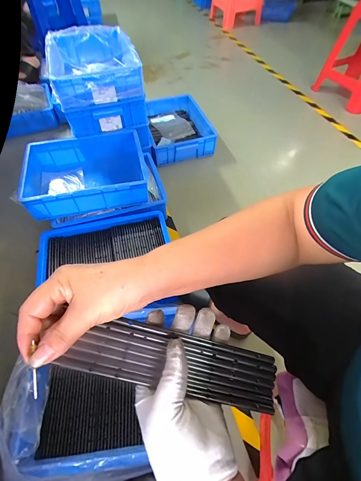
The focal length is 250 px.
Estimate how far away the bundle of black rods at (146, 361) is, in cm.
25.1
